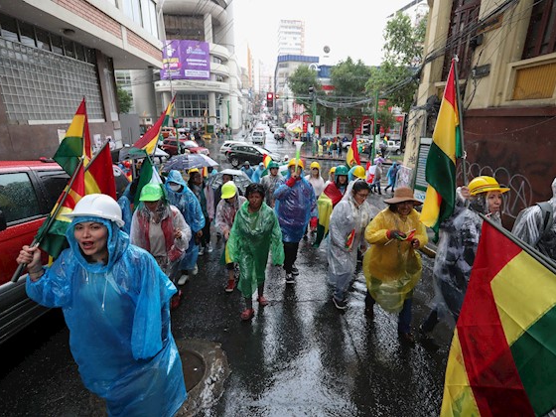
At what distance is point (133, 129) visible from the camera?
50.3ft

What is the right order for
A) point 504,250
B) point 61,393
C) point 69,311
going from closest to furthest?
point 504,250 < point 69,311 < point 61,393

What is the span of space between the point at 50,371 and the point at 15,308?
70cm

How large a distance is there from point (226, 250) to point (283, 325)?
1172 millimetres

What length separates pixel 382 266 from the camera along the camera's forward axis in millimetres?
3425

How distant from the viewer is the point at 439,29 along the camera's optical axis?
10.1 m

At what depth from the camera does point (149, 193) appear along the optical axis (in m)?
3.31

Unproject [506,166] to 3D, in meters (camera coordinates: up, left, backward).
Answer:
(0.95, -5.16, -6.91)

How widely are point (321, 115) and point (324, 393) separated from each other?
34842 millimetres

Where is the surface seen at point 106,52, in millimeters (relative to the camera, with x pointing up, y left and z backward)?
(6533, 7144, -12998)

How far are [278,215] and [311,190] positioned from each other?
70 cm

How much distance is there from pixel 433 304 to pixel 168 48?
1372 inches

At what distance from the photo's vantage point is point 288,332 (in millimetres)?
3675

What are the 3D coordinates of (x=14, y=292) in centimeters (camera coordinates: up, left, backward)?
(-81, 255, -303)

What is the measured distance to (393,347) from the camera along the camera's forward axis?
342 cm

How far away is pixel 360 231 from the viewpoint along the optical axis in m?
3.89

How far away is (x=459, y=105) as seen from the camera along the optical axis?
7.54 ft

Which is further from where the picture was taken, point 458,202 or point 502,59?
point 502,59

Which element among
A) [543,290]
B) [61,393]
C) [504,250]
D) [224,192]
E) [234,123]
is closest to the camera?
[543,290]

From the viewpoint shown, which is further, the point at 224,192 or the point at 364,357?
the point at 224,192

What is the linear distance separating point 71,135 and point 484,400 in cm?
337

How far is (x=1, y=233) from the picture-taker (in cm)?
297

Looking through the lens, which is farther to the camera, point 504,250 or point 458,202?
point 458,202
